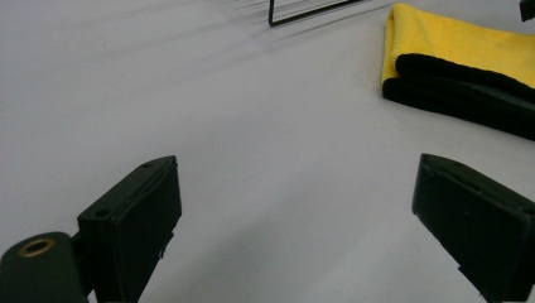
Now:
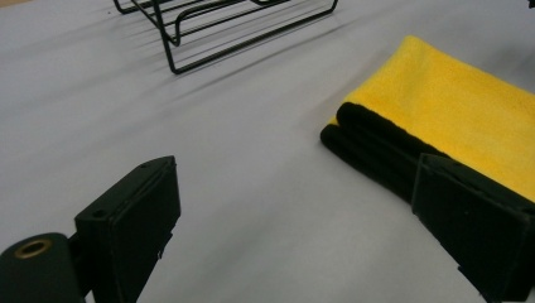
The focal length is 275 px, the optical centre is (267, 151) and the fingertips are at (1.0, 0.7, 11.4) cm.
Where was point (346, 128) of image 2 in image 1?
[407, 76]
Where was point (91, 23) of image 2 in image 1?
out of view
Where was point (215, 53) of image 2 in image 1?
[300, 14]
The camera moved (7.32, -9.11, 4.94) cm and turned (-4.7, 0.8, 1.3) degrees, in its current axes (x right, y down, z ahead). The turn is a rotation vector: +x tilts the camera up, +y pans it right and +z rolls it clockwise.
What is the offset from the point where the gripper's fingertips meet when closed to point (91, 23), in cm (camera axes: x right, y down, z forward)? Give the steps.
Match in image 1: out of view, so can't triangulate
Estimated depth: about 25.5 cm
Right of the camera: about -16.6 cm
Down from the camera: about -12.1 cm
From the fingertips = (right, down, depth) - fingertips = (-16.6, -12.1, 25.5) - (1.0, 0.7, 11.4) = (-17.6, -12.8, 14.1) cm
Is that point where the fingertips would close? no
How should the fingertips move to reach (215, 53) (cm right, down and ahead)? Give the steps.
Match in image 1: (300, 14)
Lens distortion: small
Without the rotation = (300, 14) rotated by (4.7, -0.8, -1.3) degrees = (294, -16)
Parallax in x = 294 - 215 = 79 px
Pixels from centre = 294 - 267 = 27 px
Depth = (focal length * move right - pixels from centre * move ahead) / parallax = (275 * 7.32 - 27 * 4.94) / 79 = (2013 - 133.38) / 79 = 1879.62 / 79 = 23.8 cm
Right of the camera = (x - centre x) * depth / focal length = (215 - 267) * 23.8 / 275 = -4.5 cm
Down from the camera = (y - centre y) * depth / focal length = (53 - 151) * 23.8 / 275 = -8.5 cm
From the fingertips = (right, down, depth) - fingertips = (-4.5, -8.5, 23.8) - (1.0, 0.7, 11.4) = (-5.5, -9.2, 12.4) cm
Is that point where the fingertips would close? no
